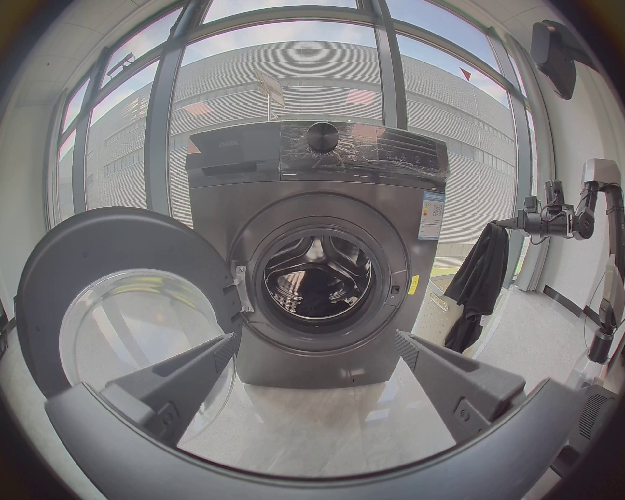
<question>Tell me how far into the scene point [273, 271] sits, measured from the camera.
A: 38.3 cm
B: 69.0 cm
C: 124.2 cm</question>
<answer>B</answer>
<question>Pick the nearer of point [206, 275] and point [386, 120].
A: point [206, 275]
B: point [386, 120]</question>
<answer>A</answer>
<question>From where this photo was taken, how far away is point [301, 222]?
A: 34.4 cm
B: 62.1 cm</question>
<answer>A</answer>
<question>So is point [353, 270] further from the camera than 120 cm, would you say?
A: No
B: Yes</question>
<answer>A</answer>
